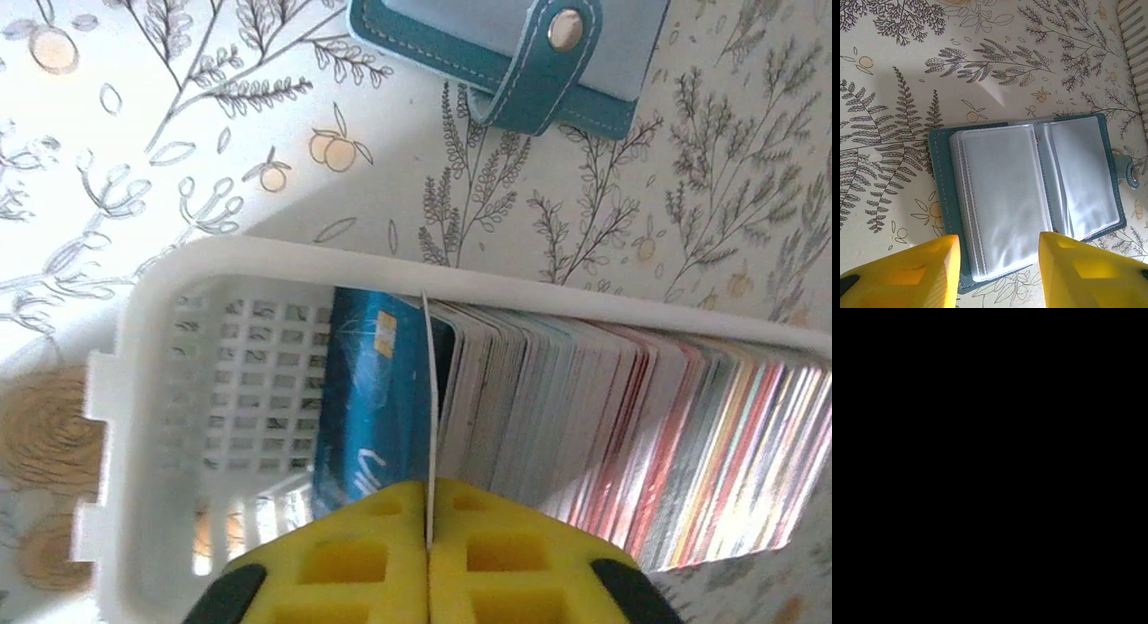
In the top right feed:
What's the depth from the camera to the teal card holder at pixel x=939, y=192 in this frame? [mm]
around 155 millimeters
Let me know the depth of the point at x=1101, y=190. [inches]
around 8.2 inches
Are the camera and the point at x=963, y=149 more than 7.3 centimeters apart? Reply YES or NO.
YES
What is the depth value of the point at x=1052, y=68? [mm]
around 214 millimeters
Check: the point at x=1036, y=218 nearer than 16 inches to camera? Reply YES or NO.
YES
